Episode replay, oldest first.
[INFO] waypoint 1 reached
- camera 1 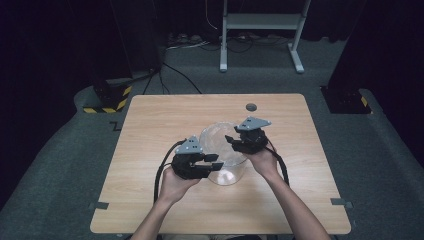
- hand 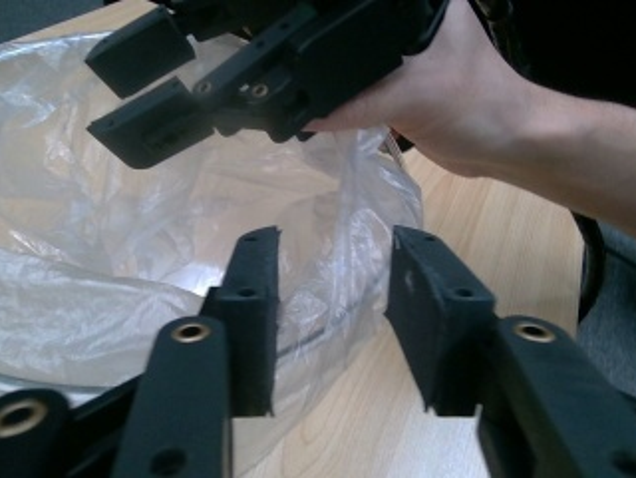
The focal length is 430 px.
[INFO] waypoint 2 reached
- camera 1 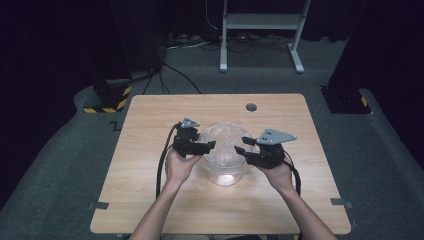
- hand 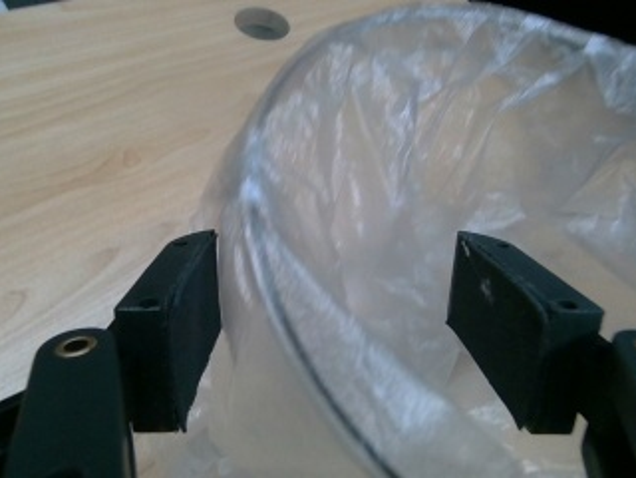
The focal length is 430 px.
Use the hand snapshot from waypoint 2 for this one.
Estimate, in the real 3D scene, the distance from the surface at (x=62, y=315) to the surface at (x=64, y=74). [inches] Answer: Approximately 7.4 in.
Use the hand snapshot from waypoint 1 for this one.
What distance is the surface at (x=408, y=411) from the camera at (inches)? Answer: Approximately 10.3 in.
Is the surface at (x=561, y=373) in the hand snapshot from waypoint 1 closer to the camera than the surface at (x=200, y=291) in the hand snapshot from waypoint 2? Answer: Yep.
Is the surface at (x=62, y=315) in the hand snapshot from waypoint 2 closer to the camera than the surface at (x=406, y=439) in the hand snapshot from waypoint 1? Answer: Yep.
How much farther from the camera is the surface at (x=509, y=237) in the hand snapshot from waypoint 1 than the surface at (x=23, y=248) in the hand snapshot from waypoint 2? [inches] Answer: 6.3 in.
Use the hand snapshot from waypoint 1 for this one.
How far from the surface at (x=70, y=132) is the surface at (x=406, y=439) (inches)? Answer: Approximately 9.4 in.
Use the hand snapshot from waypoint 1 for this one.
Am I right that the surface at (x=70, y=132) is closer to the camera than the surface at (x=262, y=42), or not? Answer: Nope.
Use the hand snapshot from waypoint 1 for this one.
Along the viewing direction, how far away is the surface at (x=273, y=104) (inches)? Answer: Approximately 5.3 in.
